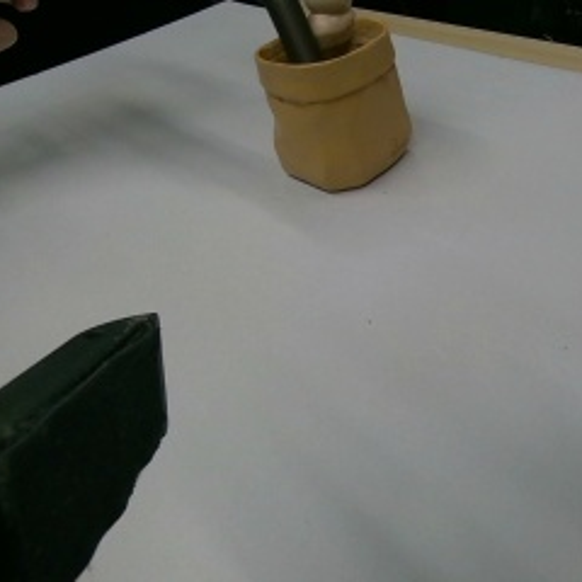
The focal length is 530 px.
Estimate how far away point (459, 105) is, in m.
0.375
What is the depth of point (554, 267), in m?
0.246
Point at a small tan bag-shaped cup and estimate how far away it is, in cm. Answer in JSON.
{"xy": [335, 110], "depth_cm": 28.1}
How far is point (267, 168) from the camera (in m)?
0.348
